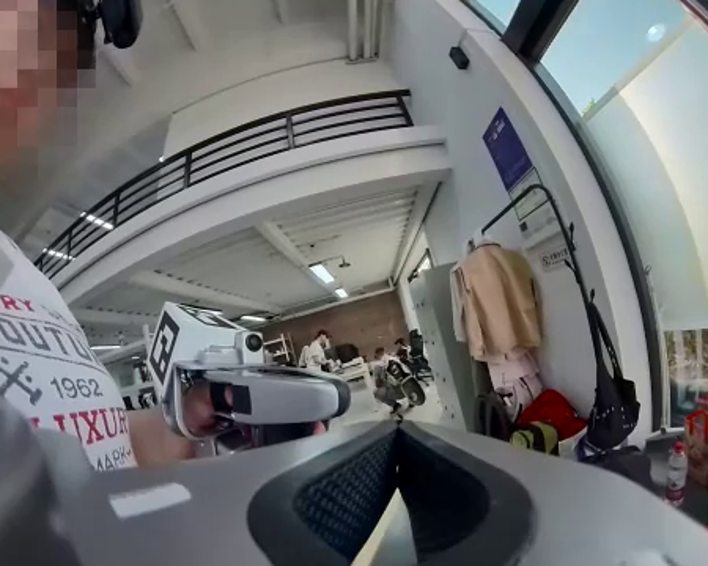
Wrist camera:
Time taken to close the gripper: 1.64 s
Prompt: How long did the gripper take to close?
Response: 1.64 s

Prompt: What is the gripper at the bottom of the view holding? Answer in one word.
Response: Nothing

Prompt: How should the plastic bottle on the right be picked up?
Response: Grip it gently around the middle and keep it upright so it doesn't get crushed or spill.

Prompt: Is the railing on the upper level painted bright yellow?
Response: No, it's black.

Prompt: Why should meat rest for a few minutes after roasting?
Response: Resting lets the juices settle back into the meat, so less runs out when it's cut.

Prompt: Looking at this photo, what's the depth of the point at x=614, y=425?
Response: Approx. 441mm

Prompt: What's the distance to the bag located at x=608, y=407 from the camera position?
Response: Approx. 492mm

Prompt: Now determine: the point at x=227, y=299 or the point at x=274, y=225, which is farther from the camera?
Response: The point at x=227, y=299

